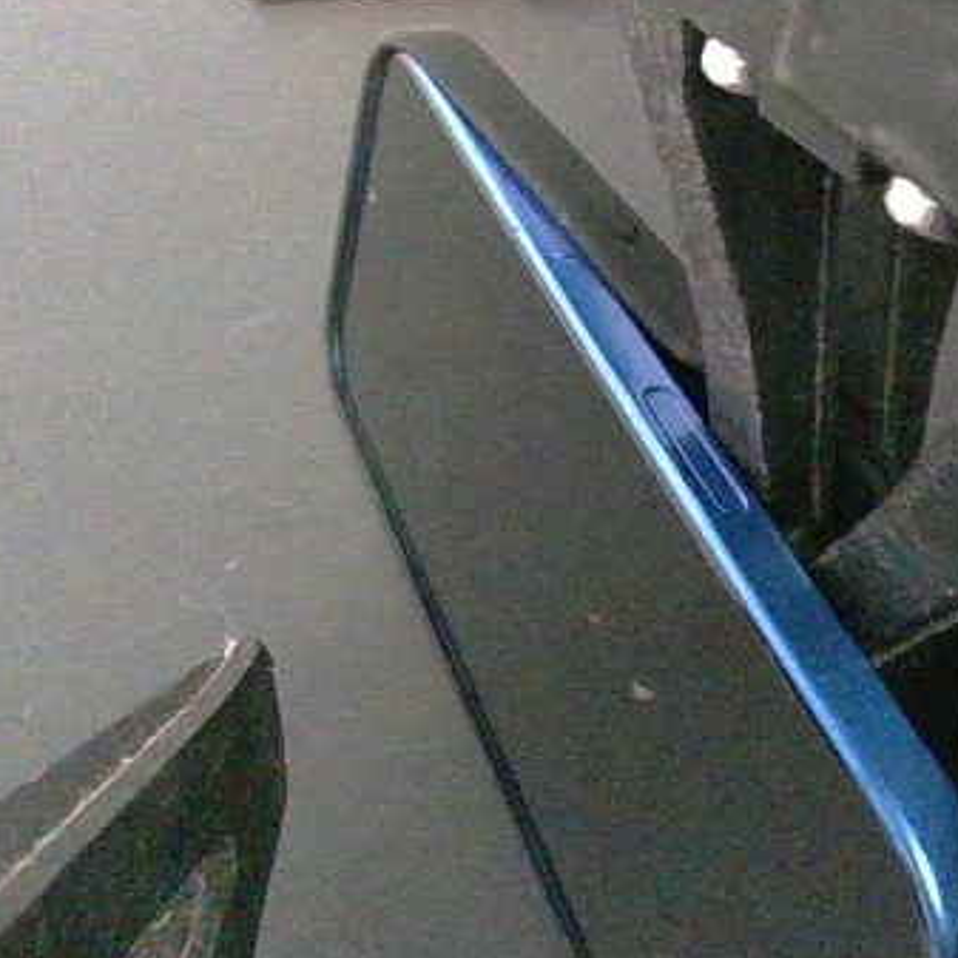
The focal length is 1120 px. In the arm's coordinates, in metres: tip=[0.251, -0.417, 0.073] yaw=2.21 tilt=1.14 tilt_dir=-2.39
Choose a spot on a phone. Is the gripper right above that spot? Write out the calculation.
Phone: pixel (746, 831)
Spot straight below the gripper: (670, 789)
Error right in the image ≈ 0.009 m
Error up in the image ≈ -0.005 m
Image right, in the arm's axes = (cos(yaw), sin(yaw)) = (cos(2.21), sin(2.21)) = (-0.597, 0.803)
Image up, in the arm's axes = (-sin(yaw), cos(yaw)) = (-0.803, -0.597)
Move = error right · image right + error up · image up = 0.009 · (-0.597, 0.803) + (-0.005) · (-0.803, -0.597) = (-0.001, 0.010) m
Goal = tip + move = (0.251, -0.417) + (-0.001, 0.010) = (0.250, -0.407) m
Length of the move = √((-0.001)² + 0.010²) = 0.010 m
Lined up (within 0.02 m)? 0.010 < 0.02, so yes
